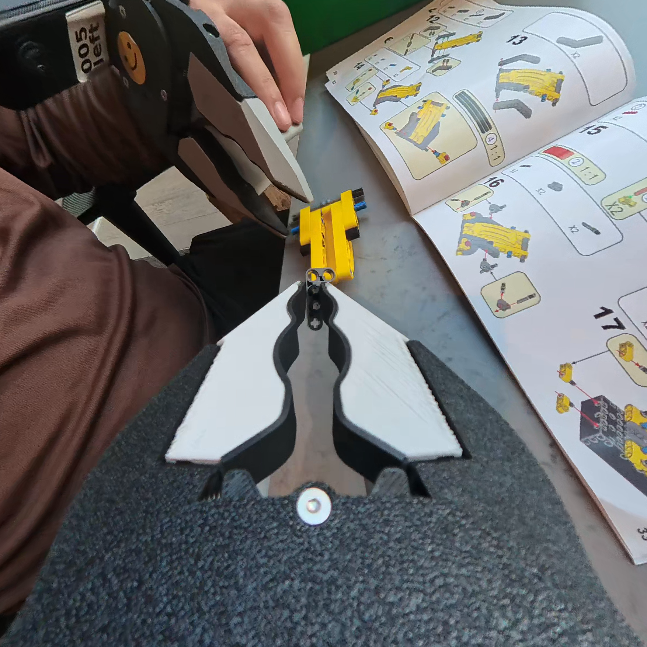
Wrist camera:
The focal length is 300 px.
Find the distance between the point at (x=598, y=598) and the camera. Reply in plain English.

That's 47 mm.

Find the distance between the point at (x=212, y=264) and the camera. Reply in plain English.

That's 393 mm.

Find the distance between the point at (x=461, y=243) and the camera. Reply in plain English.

That's 162 mm.

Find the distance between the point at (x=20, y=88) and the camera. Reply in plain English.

That's 148 mm.

